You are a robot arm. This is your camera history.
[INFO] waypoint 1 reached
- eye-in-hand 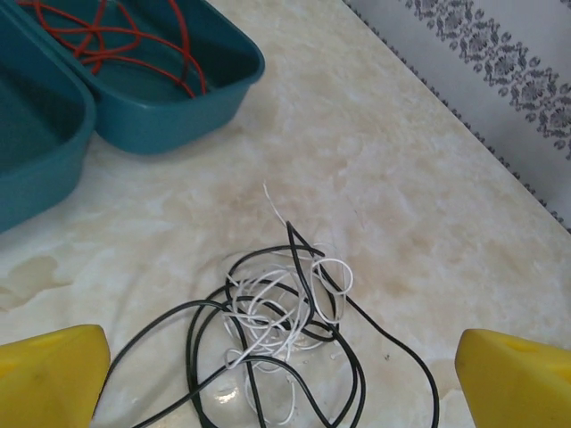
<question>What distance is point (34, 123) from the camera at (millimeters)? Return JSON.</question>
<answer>{"estimate_mm": 262}</answer>
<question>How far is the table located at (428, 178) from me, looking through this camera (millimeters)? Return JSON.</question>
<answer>{"estimate_mm": 428}</answer>
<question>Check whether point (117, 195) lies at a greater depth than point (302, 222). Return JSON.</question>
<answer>{"estimate": false}</answer>
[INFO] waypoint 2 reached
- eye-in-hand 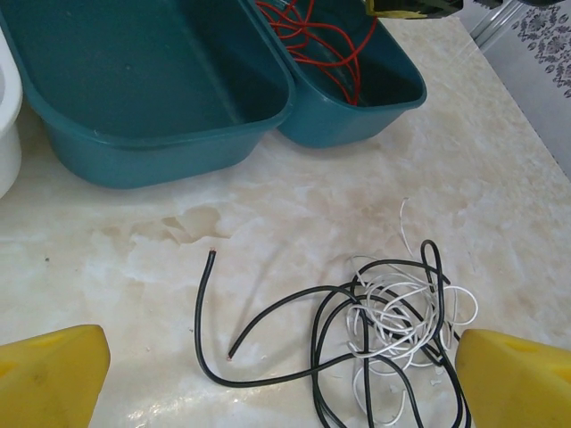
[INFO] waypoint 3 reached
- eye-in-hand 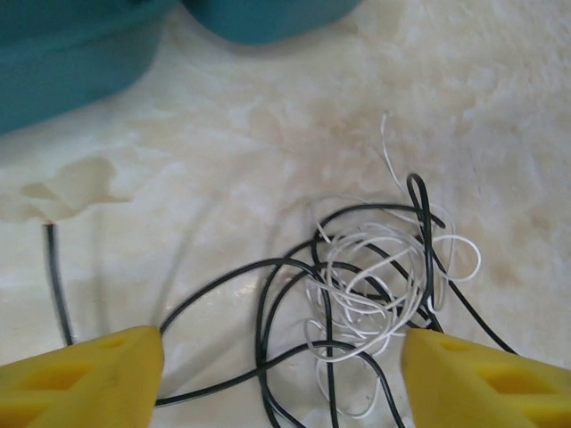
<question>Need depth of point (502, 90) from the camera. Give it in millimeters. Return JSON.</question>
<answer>{"estimate_mm": 313}</answer>
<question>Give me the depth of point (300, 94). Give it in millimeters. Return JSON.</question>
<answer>{"estimate_mm": 227}</answer>
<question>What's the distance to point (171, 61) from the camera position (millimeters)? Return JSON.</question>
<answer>{"estimate_mm": 199}</answer>
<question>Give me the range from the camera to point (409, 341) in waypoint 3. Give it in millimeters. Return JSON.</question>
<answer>{"estimate_mm": 90}</answer>
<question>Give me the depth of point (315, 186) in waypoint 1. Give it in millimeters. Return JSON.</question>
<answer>{"estimate_mm": 346}</answer>
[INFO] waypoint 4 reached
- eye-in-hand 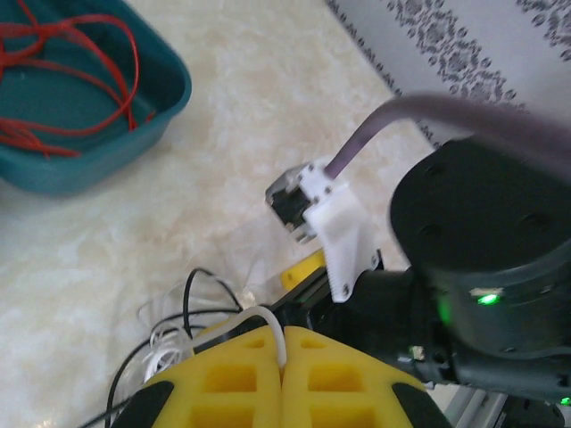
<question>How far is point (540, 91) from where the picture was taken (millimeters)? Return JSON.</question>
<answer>{"estimate_mm": 487}</answer>
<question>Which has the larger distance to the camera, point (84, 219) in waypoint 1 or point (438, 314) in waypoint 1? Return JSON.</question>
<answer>{"estimate": "point (438, 314) in waypoint 1"}</answer>
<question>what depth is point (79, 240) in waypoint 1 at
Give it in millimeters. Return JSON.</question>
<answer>{"estimate_mm": 234}</answer>
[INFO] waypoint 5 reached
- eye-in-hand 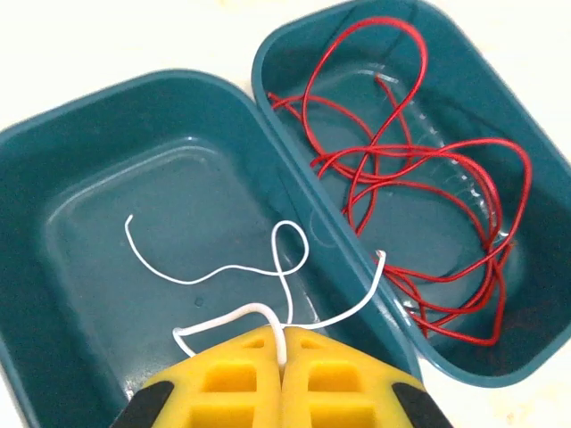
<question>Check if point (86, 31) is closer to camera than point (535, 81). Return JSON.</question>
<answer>{"estimate": true}</answer>
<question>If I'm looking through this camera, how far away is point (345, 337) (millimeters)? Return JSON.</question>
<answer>{"estimate_mm": 226}</answer>
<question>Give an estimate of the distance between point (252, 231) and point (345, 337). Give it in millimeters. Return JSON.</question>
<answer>{"estimate_mm": 93}</answer>
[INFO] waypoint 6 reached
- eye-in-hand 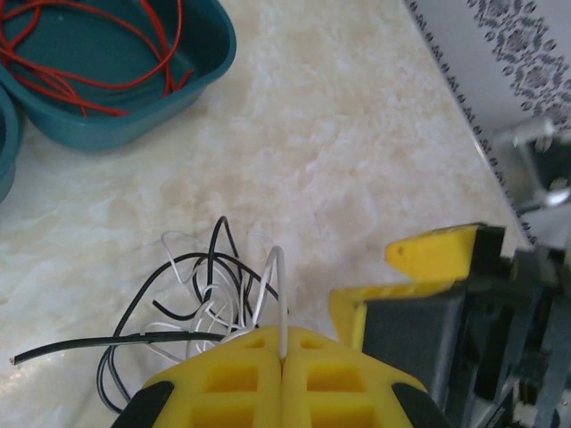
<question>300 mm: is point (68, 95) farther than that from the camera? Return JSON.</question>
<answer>{"estimate": false}</answer>
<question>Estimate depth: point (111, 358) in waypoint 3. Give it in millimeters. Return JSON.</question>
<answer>{"estimate_mm": 72}</answer>
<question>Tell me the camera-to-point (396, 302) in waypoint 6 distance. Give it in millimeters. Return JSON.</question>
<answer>{"estimate_mm": 136}</answer>
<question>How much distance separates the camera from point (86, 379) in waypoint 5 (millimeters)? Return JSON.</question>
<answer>{"estimate_mm": 193}</answer>
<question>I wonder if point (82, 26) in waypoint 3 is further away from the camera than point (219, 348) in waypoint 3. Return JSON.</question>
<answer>{"estimate": false}</answer>
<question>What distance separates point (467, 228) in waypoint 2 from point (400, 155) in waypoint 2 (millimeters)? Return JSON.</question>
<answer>{"estimate_mm": 103}</answer>
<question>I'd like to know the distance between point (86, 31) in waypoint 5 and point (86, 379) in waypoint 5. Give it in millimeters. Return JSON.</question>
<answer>{"estimate_mm": 253}</answer>
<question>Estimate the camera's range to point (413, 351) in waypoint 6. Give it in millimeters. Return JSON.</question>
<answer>{"estimate_mm": 134}</answer>
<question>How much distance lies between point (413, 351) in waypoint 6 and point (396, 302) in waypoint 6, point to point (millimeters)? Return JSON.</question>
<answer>{"estimate_mm": 19}</answer>
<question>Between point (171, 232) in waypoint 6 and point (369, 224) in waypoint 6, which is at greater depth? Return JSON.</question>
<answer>{"estimate": "point (369, 224) in waypoint 6"}</answer>
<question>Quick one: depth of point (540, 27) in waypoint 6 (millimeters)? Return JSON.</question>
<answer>{"estimate_mm": 476}</answer>
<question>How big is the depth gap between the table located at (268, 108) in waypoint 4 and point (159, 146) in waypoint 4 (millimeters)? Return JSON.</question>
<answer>{"estimate_mm": 87}</answer>
